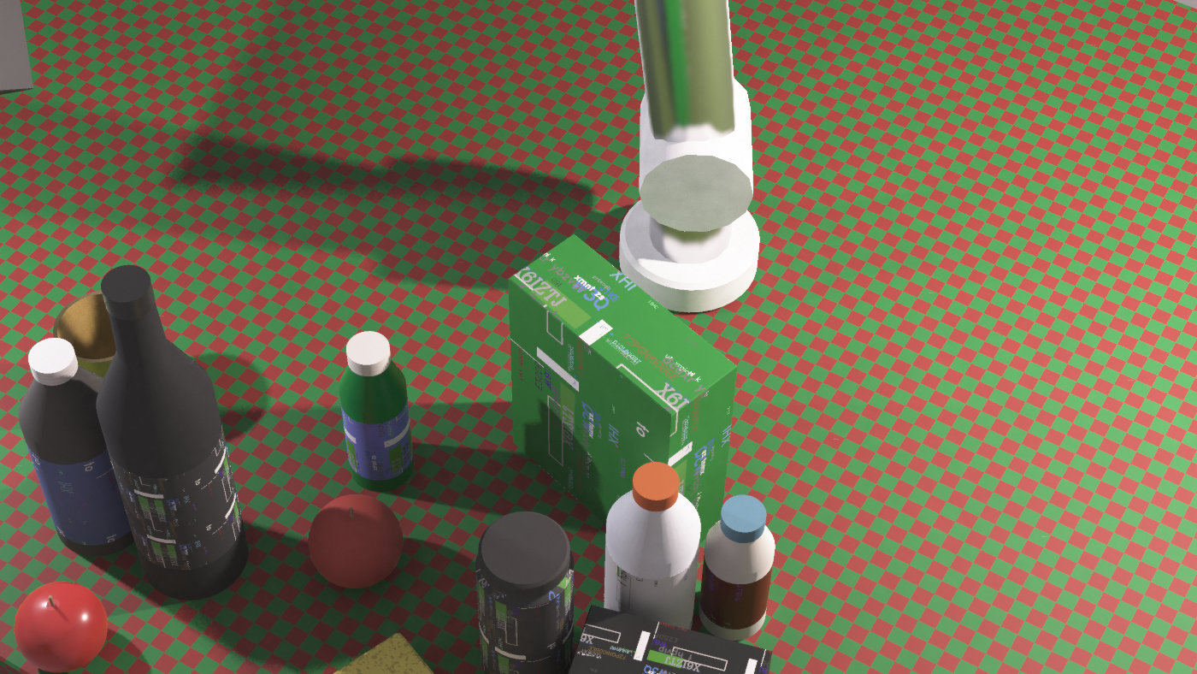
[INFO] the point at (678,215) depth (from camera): 155 centimetres
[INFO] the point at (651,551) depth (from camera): 134 centimetres
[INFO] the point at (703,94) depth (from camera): 147 centimetres
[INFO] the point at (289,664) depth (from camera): 143 centimetres
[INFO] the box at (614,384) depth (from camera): 136 centimetres
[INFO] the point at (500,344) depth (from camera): 161 centimetres
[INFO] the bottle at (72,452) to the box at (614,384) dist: 37 centimetres
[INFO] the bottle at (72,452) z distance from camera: 138 centimetres
